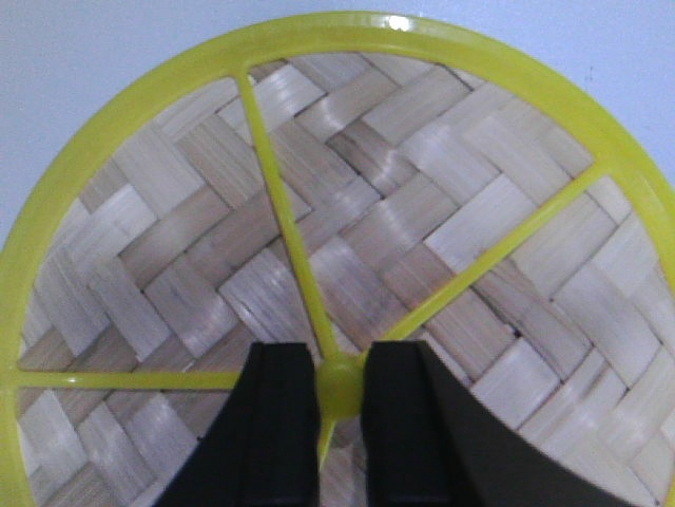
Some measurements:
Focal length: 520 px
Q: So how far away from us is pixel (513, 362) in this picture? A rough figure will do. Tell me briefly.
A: Pixel (513, 362) is at a depth of 13 centimetres.
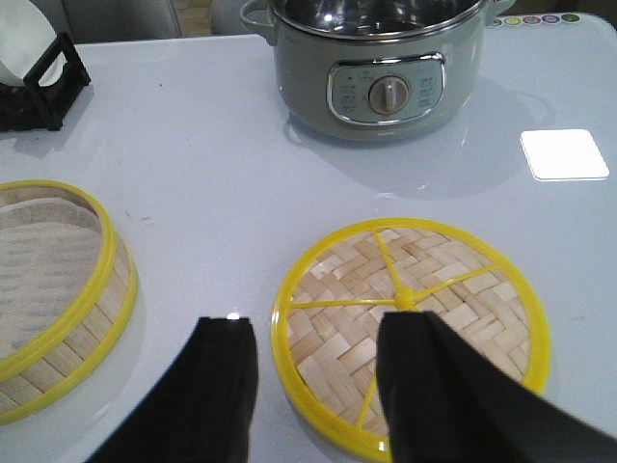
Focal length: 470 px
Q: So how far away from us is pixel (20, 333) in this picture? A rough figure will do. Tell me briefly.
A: Pixel (20, 333) is at a depth of 39 centimetres.
